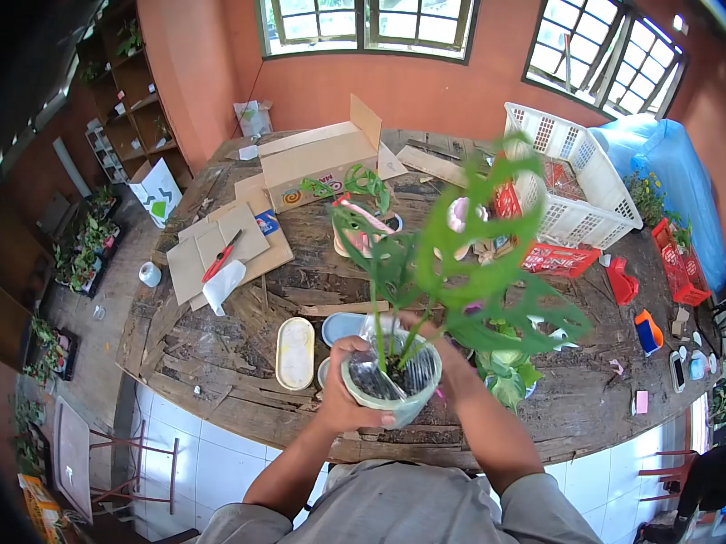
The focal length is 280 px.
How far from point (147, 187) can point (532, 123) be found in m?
2.023

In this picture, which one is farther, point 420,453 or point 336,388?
point 420,453

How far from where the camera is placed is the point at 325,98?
1960 mm

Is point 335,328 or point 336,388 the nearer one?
point 336,388

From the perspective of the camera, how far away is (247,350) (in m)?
0.617

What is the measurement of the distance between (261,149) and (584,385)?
121.3 cm

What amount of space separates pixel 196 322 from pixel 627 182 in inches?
61.59

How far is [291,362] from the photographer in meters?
0.592

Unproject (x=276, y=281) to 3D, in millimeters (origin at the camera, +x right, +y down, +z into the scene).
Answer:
(-232, 23, 719)

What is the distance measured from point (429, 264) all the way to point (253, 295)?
580 millimetres

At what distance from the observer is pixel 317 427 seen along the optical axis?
301 millimetres

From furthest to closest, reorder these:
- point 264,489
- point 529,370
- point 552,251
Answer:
point 552,251, point 529,370, point 264,489

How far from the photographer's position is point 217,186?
92.4 cm

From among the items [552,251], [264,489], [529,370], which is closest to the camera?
[264,489]

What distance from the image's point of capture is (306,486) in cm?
29.5

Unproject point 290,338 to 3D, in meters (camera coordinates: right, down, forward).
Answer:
(-0.168, 0.153, 0.616)

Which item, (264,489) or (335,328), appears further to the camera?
(335,328)

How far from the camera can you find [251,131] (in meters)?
1.848

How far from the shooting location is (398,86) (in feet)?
5.529

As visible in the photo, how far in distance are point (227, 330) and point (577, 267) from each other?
40.55 inches

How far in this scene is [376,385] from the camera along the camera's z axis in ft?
0.921

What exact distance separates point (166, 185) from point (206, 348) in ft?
4.759

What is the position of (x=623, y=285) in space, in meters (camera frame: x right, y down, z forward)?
(0.876, 0.036, 0.632)
